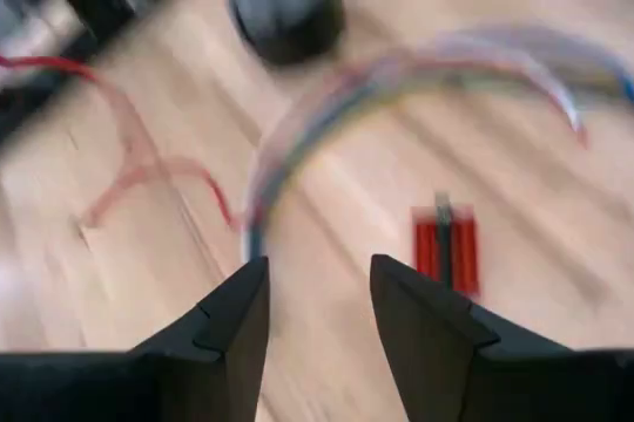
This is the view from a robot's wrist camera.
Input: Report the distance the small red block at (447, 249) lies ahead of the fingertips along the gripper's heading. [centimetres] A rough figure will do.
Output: 15 centimetres
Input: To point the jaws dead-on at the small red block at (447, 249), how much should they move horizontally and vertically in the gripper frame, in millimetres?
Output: 108 millimetres right, 70 millimetres down
